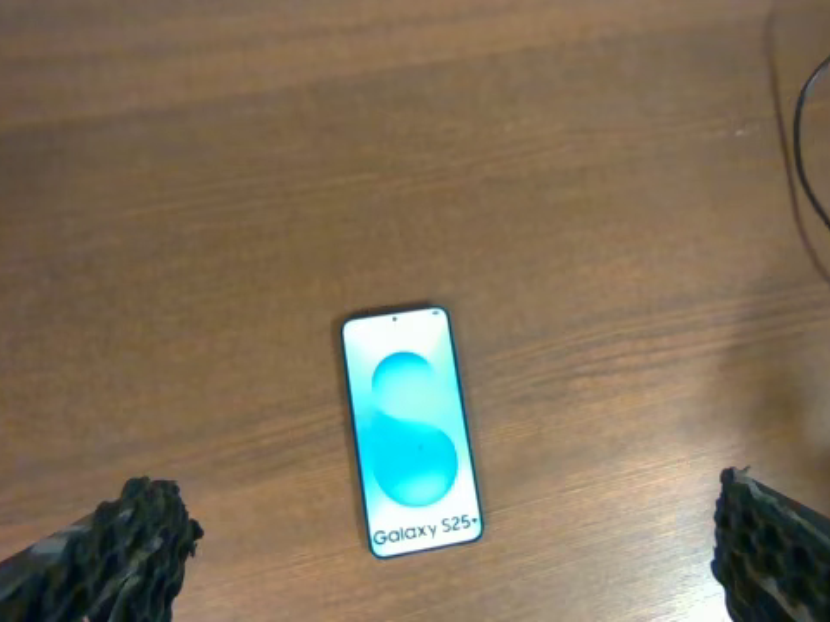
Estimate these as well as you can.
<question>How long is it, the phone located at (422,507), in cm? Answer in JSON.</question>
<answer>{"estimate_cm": 15.5}</answer>
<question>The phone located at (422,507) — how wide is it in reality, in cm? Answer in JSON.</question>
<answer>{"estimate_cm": 7.3}</answer>
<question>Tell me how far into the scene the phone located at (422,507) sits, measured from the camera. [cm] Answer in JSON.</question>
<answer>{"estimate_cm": 36.3}</answer>
